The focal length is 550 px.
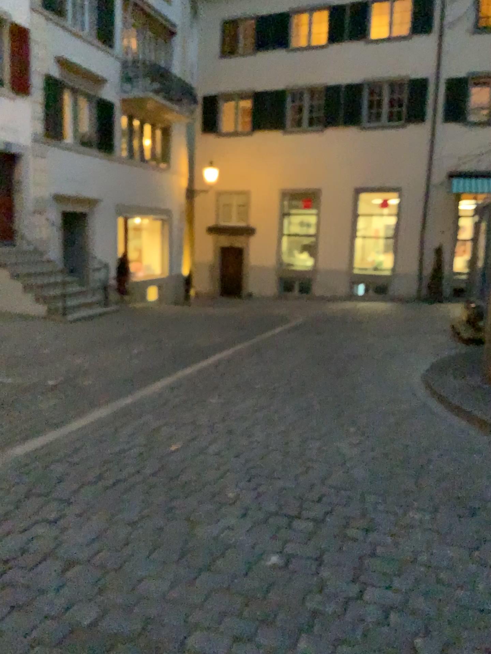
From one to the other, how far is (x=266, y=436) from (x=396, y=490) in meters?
1.15

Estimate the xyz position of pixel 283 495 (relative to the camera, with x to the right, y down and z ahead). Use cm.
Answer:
(22, 100, 314)

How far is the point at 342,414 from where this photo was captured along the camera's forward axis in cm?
477

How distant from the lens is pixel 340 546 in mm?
2609

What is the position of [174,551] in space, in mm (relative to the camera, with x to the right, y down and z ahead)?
(-320, 1054, 2506)

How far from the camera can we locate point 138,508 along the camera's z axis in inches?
115

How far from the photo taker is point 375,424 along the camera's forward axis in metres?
4.53

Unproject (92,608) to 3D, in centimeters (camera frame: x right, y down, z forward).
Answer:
(-58, 110, 210)

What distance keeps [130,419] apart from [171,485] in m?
1.35

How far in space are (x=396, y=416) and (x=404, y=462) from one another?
1.07 meters

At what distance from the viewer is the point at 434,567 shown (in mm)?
2473

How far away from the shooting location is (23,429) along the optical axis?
161 inches

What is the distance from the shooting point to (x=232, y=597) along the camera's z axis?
2.18 meters

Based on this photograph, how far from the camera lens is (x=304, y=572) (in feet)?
7.82

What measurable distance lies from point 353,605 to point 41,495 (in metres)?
1.77

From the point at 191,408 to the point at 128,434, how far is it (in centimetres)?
85

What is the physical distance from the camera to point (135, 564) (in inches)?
94.3
